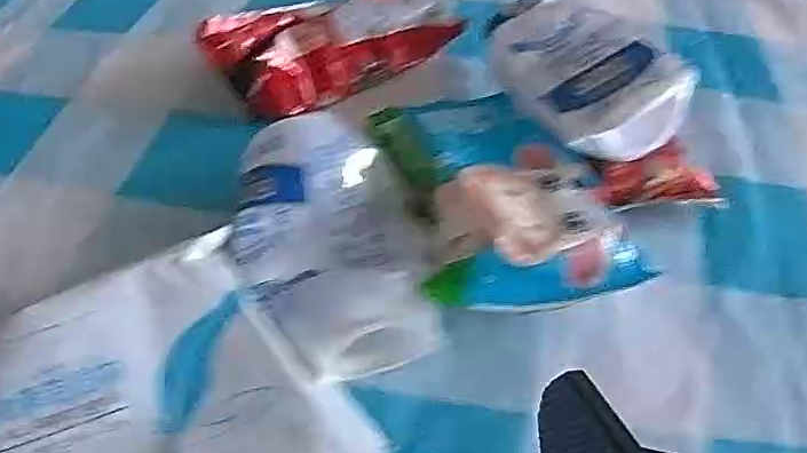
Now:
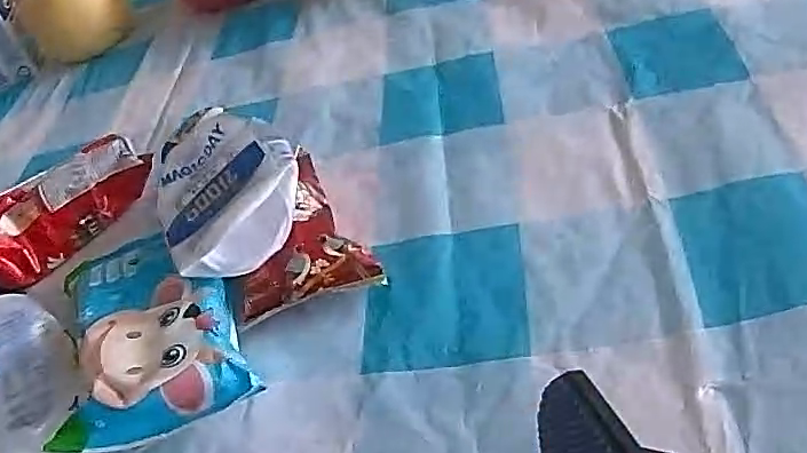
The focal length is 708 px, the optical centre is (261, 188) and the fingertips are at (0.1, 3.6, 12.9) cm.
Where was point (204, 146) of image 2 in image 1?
[555, 28]
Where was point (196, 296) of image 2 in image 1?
[572, 170]
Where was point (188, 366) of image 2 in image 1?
[592, 237]
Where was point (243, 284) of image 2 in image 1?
[606, 171]
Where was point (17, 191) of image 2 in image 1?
[293, 14]
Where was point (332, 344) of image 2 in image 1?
[674, 252]
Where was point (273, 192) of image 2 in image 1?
[675, 93]
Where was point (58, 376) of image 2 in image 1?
[390, 221]
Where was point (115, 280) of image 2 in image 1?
[463, 132]
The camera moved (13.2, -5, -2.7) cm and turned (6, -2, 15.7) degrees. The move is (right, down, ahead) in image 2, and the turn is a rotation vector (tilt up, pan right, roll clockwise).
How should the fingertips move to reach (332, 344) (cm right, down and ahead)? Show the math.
In image 1: (674, 252)
Lens distortion: too large to triangulate
Depth ~ 23.7 cm
Right of the camera ~ 2.4 cm
Down from the camera ~ 5.4 cm
From the fingertips = (right, down, depth) - fingertips = (2.4, 5.4, 23.7) - (0.1, 3.6, 12.9) = (2.3, 1.8, 10.8) cm
Would closing now pinch that exact spot? no
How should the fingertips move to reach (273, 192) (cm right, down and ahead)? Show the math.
In image 1: (675, 93)
Lens distortion: too large to triangulate
Depth ~ 23.4 cm
Right of the camera = (x - centre x) * depth / focal length = (273 - 261) * 23.4 / 708 = 0.4 cm
Down from the camera = (y - centre y) * depth / focal length = (192 - 188) * 23.4 / 708 = 0.1 cm
From the fingertips = (right, down, depth) - fingertips = (0.4, 0.1, 23.4) - (0.1, 3.6, 12.9) = (0.3, -3.5, 10.5) cm
Would closing now pinch that exact spot? no
